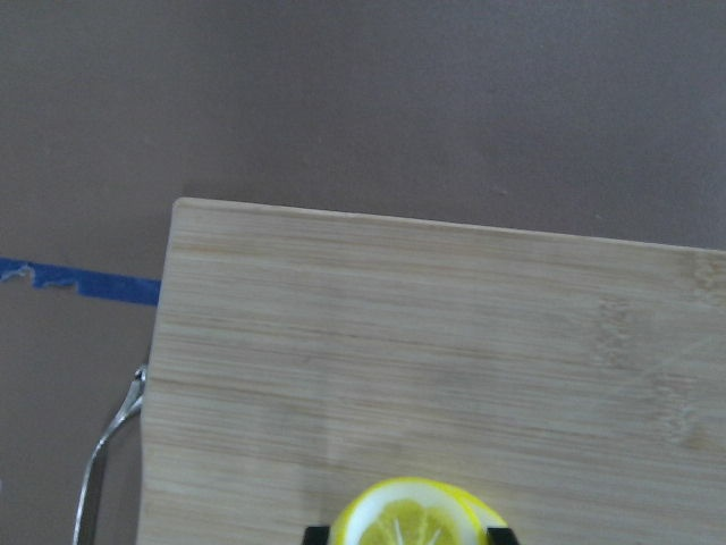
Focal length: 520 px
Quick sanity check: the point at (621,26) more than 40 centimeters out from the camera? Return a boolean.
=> False
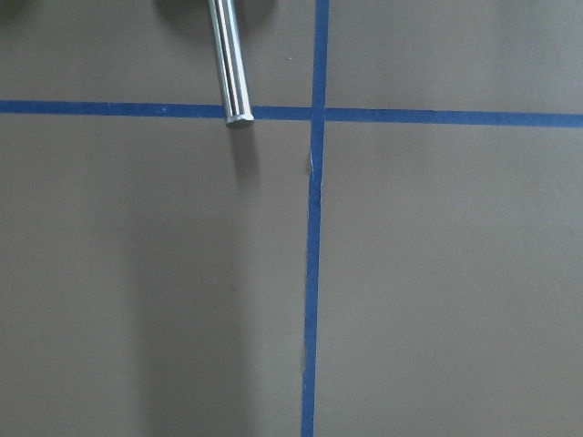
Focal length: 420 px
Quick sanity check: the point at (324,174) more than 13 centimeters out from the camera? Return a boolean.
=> True
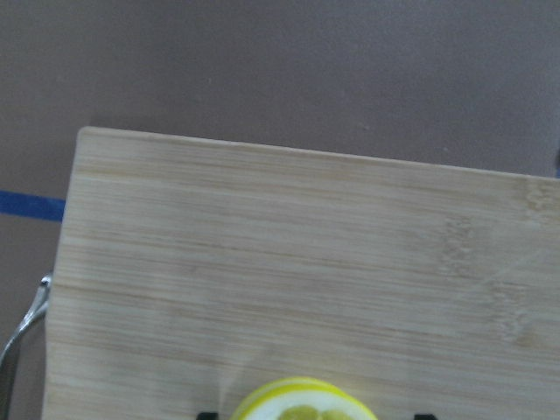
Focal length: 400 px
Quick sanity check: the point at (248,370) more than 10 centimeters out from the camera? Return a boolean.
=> True
